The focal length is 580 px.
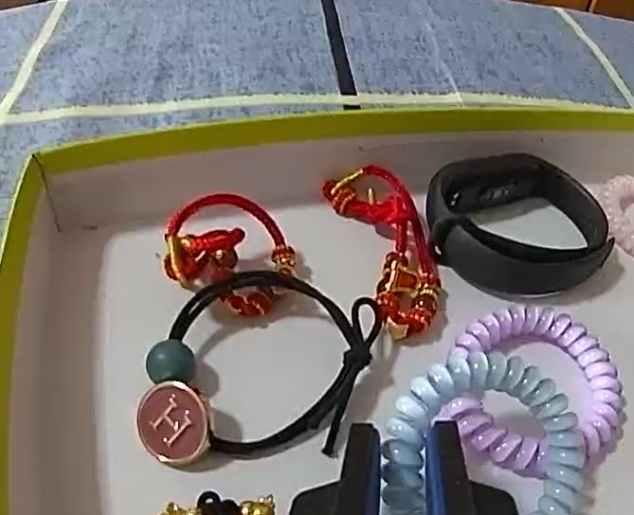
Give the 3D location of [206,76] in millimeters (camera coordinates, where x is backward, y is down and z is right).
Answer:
(-250, -81, -51)

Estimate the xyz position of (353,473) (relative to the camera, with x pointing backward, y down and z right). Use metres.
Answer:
(-0.097, 0.038, 0.006)

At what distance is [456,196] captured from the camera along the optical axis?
188mm

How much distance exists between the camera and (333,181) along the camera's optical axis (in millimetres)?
194

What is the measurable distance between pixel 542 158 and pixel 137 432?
0.166 meters

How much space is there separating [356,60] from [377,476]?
21.1 cm

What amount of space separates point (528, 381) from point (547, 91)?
0.188 metres

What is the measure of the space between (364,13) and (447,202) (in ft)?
0.533

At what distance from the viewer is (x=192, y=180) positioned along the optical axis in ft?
0.600

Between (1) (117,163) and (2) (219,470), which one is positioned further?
(1) (117,163)

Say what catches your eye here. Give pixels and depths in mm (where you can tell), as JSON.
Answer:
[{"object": "blue coil hair tie", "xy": [552, 422]}, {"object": "purple coil", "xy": [586, 359], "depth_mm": 154}]

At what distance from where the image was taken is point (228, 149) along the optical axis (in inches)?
7.08

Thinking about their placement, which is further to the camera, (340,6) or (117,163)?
(340,6)

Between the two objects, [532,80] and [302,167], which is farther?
[532,80]

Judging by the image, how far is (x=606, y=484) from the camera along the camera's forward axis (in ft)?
0.438

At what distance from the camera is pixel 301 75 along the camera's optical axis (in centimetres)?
25.3

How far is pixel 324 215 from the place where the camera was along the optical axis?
0.634ft

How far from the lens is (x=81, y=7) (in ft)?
0.968
